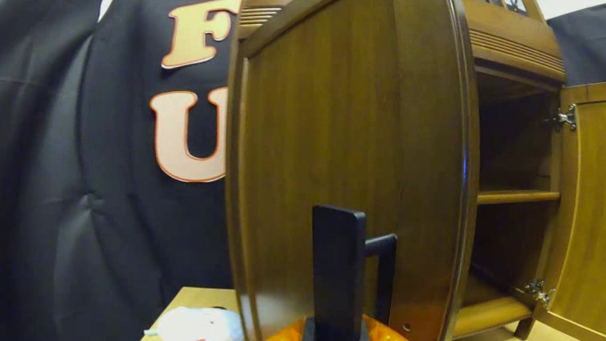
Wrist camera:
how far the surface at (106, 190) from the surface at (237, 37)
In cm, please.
74.8 cm
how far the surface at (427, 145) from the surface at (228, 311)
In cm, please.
59.6 cm
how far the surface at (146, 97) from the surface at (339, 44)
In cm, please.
80.3 cm
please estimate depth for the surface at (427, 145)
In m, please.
0.124 m
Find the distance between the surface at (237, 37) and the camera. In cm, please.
32.3 cm
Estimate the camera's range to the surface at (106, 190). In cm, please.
76.2 cm
